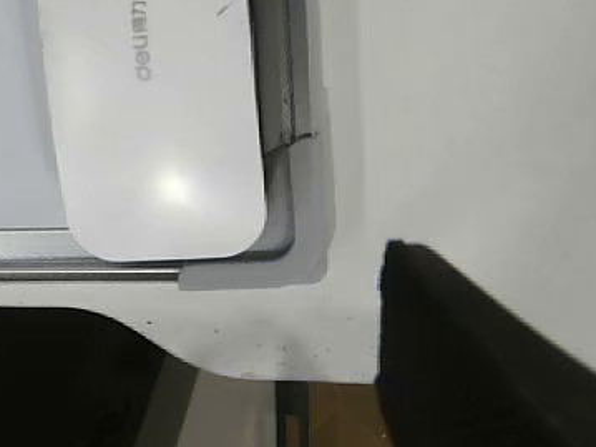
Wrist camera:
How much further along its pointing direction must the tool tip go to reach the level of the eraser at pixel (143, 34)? about 132 millimetres
